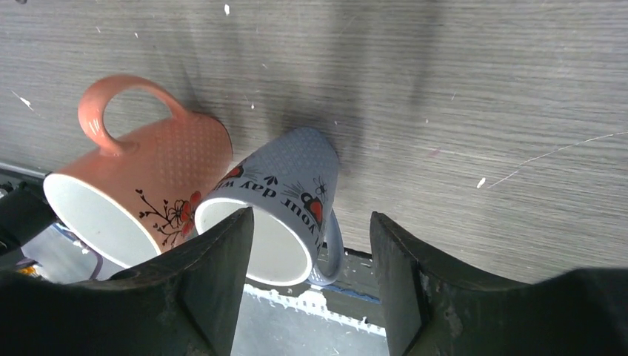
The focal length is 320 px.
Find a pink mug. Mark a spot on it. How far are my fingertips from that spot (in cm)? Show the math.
Where the fingertips would meet: at (309, 215), depth ~ 14.9 cm
Pink mug: at (125, 194), depth ~ 16.7 cm
Ahead = object depth - fingertip depth = 16.7 - 14.9 = 1.8 cm
Right of the fingertips ~ -9.7 cm
Down from the fingertips ~ -0.9 cm
Straight-line distance = sqrt(ahead**2 + right**2 + down**2) = sqrt(1.8**2 + (-9.7)**2 + (-0.9)**2) = 9.9 cm
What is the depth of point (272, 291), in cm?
38.0
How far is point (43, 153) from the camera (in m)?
0.376
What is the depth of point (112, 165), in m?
0.173
